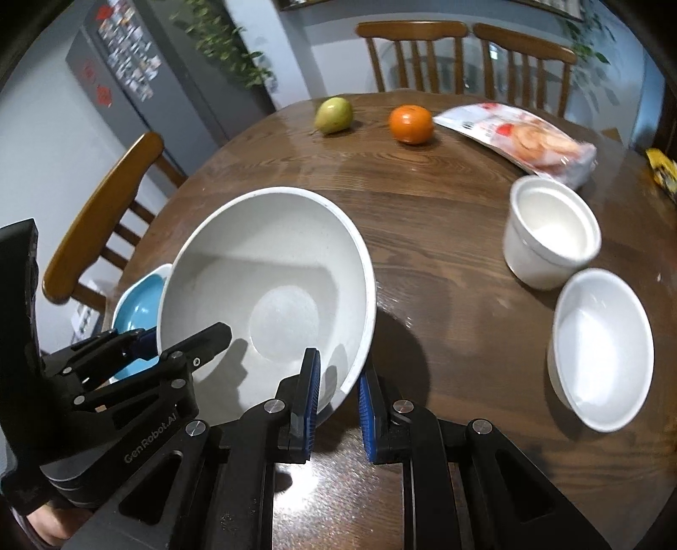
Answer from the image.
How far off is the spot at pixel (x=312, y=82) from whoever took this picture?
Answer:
Approx. 1.02 meters.
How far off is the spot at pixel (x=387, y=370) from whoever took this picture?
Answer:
Approx. 0.18 meters.
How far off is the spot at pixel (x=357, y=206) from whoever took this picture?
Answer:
Approx. 0.27 meters.
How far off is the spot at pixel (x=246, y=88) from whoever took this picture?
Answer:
Approx. 0.96 meters.
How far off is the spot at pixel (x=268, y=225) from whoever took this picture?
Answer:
Approx. 0.16 meters.
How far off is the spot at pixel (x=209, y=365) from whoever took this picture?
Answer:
Approx. 0.16 meters.
